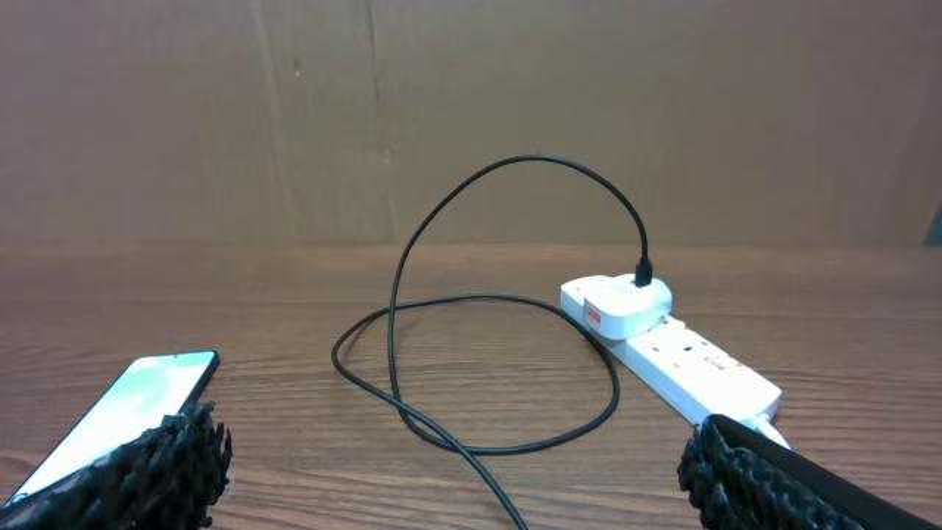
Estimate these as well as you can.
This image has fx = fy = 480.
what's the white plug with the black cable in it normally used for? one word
charging
distance left right from fingers to the socket at (692, 361), in centimetres?
16.7 cm to the right.
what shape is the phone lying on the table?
flat rounded rectangle
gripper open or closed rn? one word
open
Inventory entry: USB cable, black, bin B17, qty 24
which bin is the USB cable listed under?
bin B17
Should you shift left or right to be lined up with the white adapter at (618, 306)?
Right.
